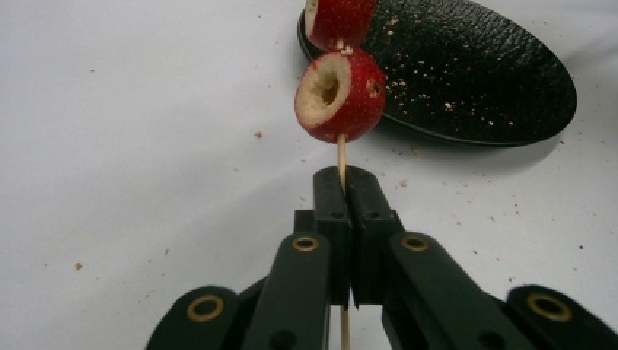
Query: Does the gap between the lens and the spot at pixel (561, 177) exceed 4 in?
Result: yes
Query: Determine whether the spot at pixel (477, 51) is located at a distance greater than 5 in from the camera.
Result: yes
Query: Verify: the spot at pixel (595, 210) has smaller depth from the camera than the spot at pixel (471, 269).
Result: no
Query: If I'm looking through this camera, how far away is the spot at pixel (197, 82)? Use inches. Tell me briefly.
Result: Roughly 8.4 in from the viewpoint.
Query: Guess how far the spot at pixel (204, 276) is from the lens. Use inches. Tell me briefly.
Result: Somewhere near 5.4 in.
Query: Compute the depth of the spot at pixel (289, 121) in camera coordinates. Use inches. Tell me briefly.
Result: 7.9 in.
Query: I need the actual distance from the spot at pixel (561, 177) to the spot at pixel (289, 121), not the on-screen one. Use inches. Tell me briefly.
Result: Best guess: 7.0 in.
